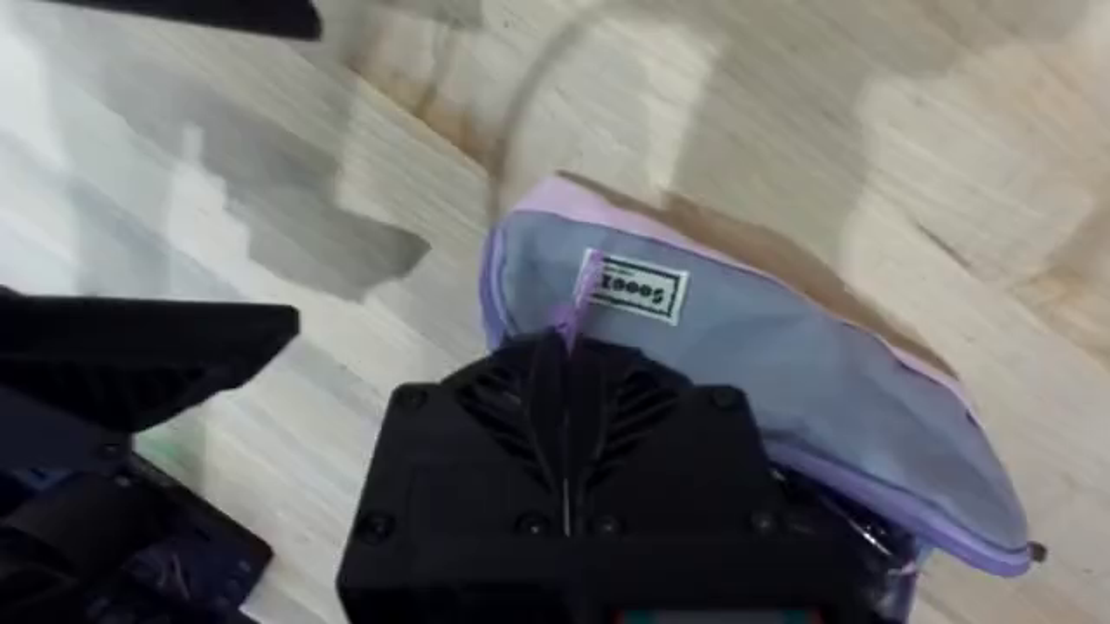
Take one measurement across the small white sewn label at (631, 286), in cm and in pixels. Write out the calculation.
Actual size ≈ 1.8 cm
Opposite edges: (626, 308), (637, 261)
Apparent size = sqrt((637 - 626)^2 + (308 - 261)^2) = 48 px
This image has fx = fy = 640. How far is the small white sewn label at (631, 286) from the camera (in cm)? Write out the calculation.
Distance from the camera = focal length * actual size / apparent size = 640 * 1.8 / 48 = 24.0 cm
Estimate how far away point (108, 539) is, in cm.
36.6
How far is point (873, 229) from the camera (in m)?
0.261
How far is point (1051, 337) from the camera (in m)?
0.262
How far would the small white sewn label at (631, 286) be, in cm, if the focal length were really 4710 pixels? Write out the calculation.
Distance from the camera = focal length * actual size / apparent size = 4710 * 1.8 / 48 = 176.6 cm
